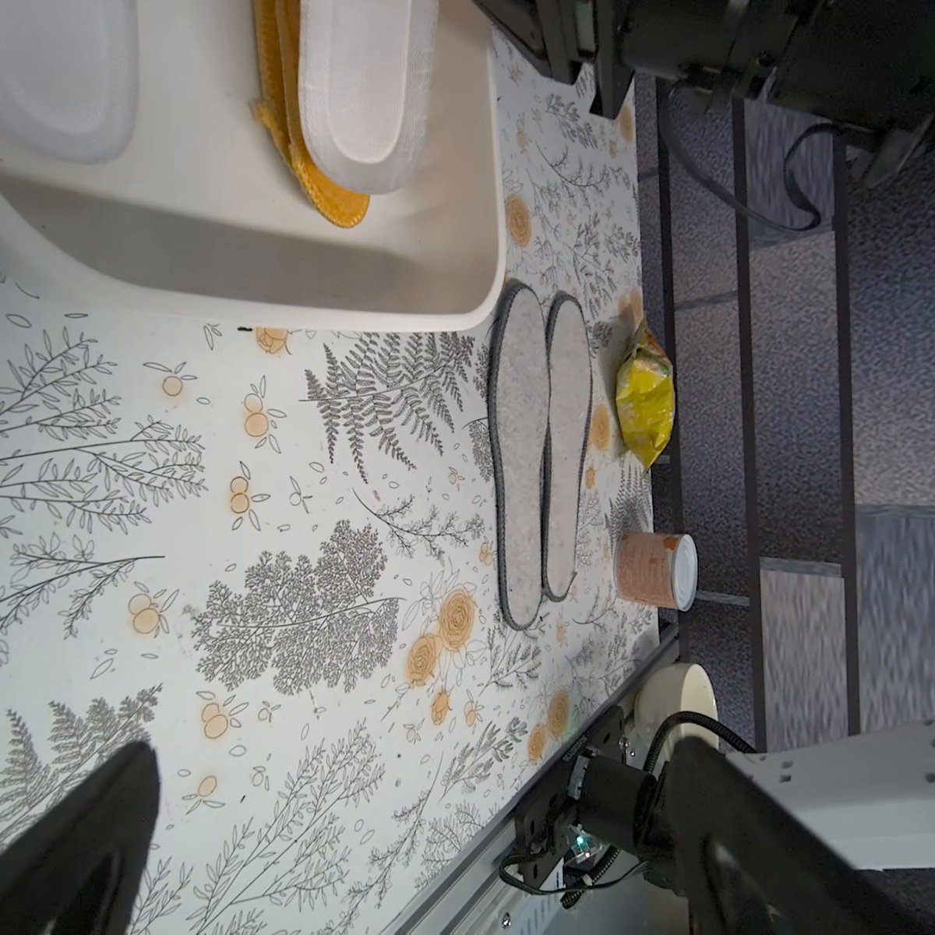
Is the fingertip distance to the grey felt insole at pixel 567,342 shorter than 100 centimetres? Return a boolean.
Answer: true
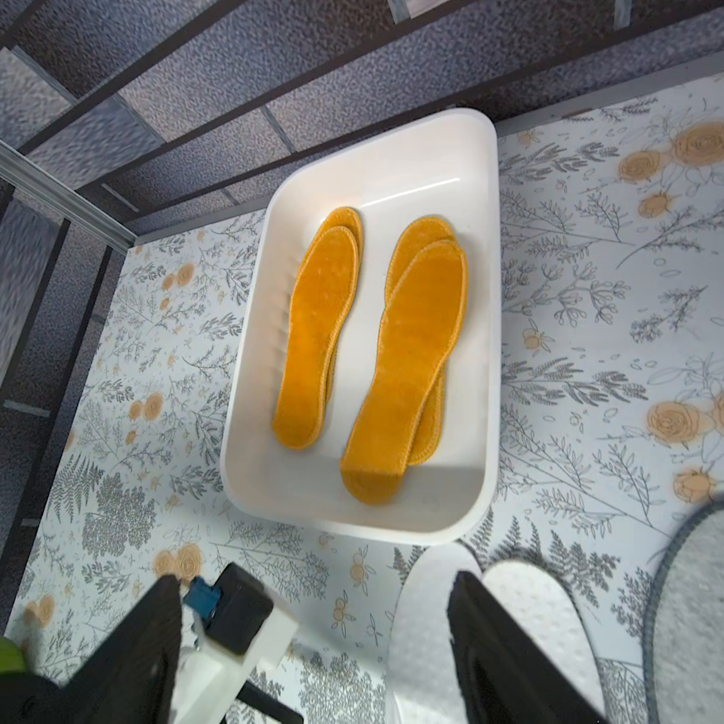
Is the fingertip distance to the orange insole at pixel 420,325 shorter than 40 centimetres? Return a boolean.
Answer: true
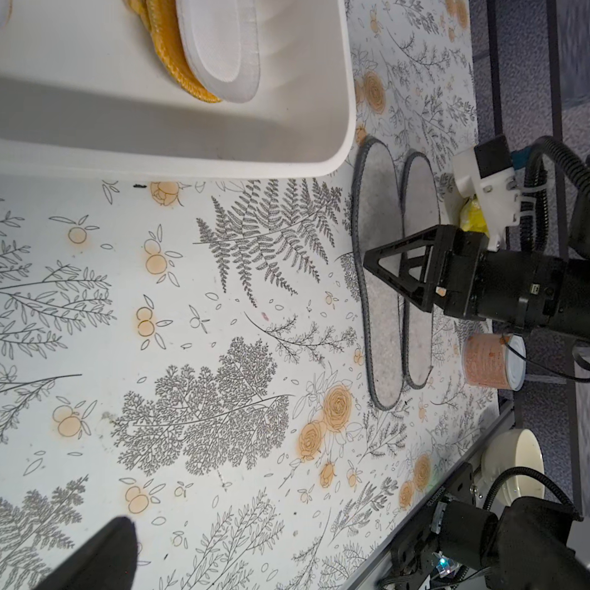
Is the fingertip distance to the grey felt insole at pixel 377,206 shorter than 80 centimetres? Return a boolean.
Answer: true
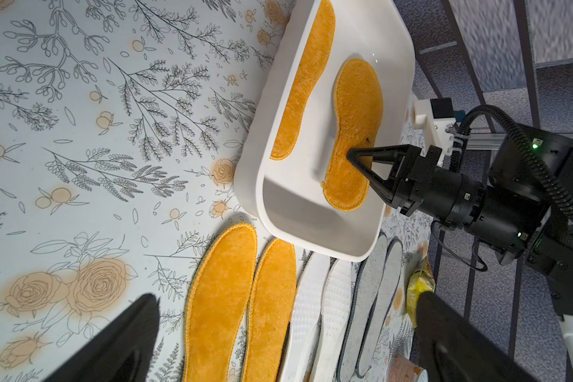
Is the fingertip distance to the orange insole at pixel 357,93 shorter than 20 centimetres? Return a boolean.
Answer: false
